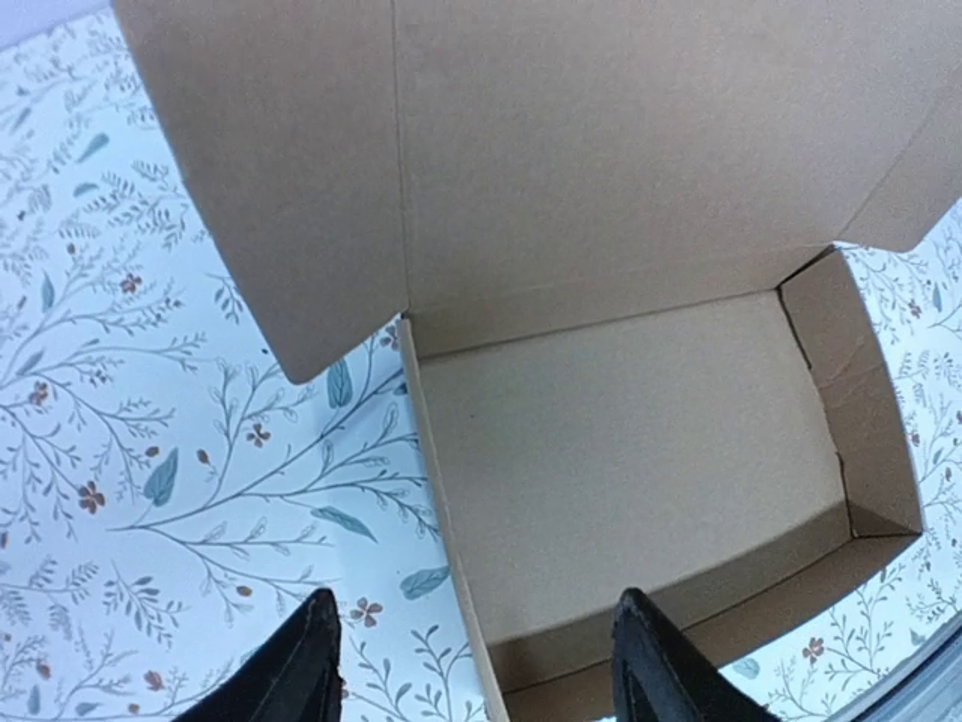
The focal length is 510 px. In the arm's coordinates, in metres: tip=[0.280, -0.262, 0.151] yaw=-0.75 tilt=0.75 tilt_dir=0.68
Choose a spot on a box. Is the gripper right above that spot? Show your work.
Box: pixel (595, 196)
Spot straight below the gripper: (438, 556)
Gap right in the image ≈ 0.047 m
Gap up in the image ≈ 0.127 m
Image right, in the arm's axes = (cos(yaw), sin(yaw)) = (cos(-0.75), sin(-0.75)) = (0.732, -0.682)
Image up, in the arm's axes = (-sin(yaw), cos(yaw)) = (0.682, 0.732)
Move = gap right · image right + gap up · image up = 0.047 · (0.732, -0.682) + 0.127 · (0.682, 0.732) = (0.121, 0.061) m
New position = tip + move = (0.280, -0.262) + (0.121, 0.061) = (0.401, -0.201) m
Length of the move = √(0.121² + 0.061²) = 0.136 m
Lined up (within 0.02 m)? 0.136 ≥ 0.02, so no
